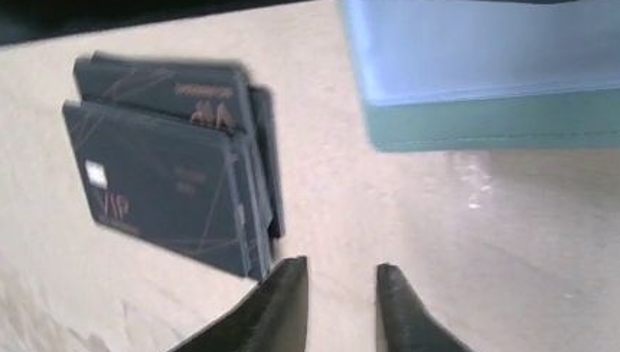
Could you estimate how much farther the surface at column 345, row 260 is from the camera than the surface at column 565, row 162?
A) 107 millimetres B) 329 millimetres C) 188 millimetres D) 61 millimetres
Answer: D
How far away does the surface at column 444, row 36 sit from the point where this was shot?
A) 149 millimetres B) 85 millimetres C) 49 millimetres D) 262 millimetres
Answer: A
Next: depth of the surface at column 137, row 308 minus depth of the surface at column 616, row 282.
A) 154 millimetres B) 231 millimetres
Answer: A
